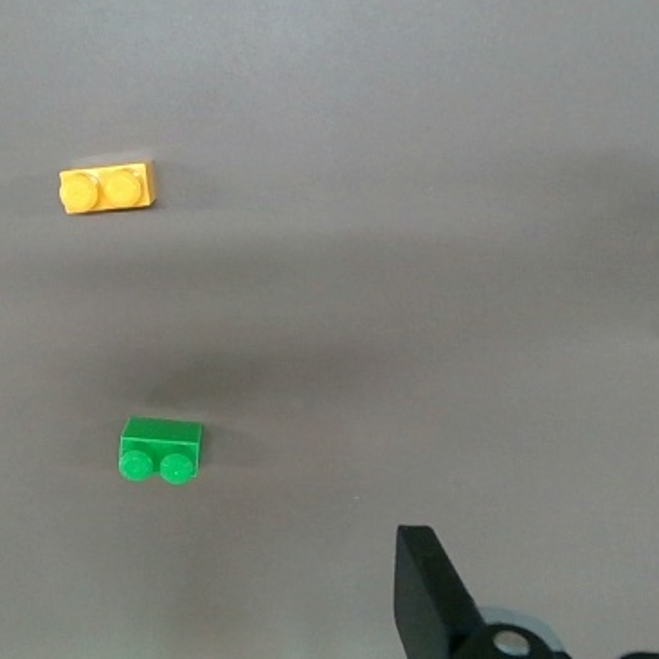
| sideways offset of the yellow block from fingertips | Left by 7.7 cm. |
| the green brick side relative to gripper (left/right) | Left. |
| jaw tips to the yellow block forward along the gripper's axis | 35.3 cm. |
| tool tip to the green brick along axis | 38.1 cm. |
